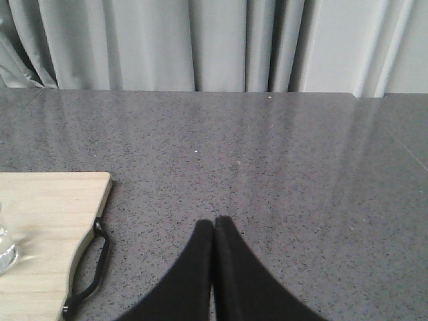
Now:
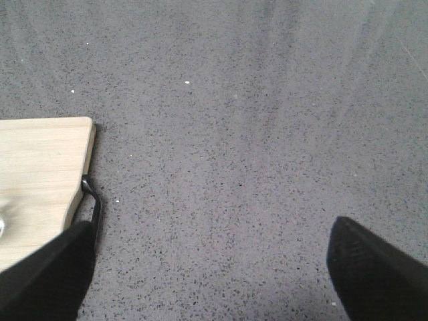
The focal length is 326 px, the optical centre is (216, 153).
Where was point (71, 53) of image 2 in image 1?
[97, 128]
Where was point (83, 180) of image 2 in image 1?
[96, 222]
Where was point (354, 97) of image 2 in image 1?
[346, 167]
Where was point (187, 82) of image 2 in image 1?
[196, 151]
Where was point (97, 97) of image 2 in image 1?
[116, 161]
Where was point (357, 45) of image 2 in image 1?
[346, 128]
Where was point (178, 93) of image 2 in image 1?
[187, 159]
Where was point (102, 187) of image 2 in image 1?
[112, 231]
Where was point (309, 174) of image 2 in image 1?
[308, 226]
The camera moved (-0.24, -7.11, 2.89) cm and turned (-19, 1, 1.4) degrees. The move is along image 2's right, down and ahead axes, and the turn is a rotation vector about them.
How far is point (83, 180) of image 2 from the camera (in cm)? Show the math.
Same point in image 1: (96, 222)
Lens distortion: small
Corrected for the turn = (96, 222) rotated by (19, -1, -1.4) degrees = (92, 116)
Parallax in y = 116 - 180 = -64 px
Pixels from centre = 116 - 153 = -37 px
Depth = (focal length * move down - pixels from centre * move ahead) / parallax = (326 * (-7.11) - (-37) * 2.89) / (-64) = (-2317.86 - (-106.93)) / (-64) = -2210.93 / (-64) = 34.5 cm
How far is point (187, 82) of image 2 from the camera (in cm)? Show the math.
Same point in image 1: (196, 151)
Lens distortion: small
Corrected for the turn = (196, 151) rotated by (19, -1, -1.4) degrees = (187, 39)
Parallax in y = 39 - 82 = -43 px
Pixels from centre = 39 - 153 = -114 px
Depth = (focal length * move down - pixels from centre * move ahead) / parallax = (326 * (-7.11) - (-114) * 2.89) / (-43) = (-2317.86 - (-329.46)) / (-43) = -1988.4 / (-43) = 46.2 cm
